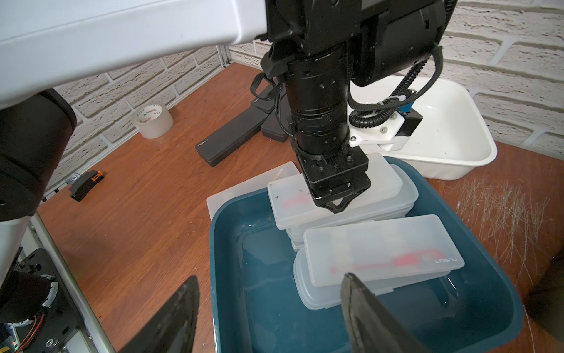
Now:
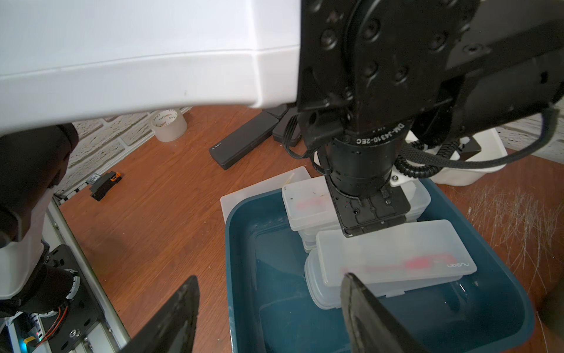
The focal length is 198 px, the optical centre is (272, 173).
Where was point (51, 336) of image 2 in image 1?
[26, 346]
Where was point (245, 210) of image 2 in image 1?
[232, 210]
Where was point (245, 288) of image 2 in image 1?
[231, 289]
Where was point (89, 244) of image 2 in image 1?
[69, 247]
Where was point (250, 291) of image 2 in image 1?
[237, 293]
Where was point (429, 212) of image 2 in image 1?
[417, 208]
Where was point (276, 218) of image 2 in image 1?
[264, 218]
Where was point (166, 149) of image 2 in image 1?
[151, 146]
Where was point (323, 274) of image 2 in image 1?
[311, 274]
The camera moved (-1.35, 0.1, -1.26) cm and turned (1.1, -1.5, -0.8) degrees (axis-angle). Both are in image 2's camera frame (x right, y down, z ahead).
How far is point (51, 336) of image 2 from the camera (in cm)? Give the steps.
Same point in image 1: (26, 346)
Lens distortion: small, but non-square pixels can throw off triangulation
Estimated depth ≈ 31.4 cm
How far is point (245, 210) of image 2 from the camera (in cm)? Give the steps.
Same point in image 1: (232, 210)
Lens distortion: small
Without the rotation = (232, 210) rotated by (-1.1, 1.5, 0.8) degrees = (237, 213)
Disparity in x = 237 - 245 = -8 px, too small to triangulate
Estimated depth ≈ 35.3 cm
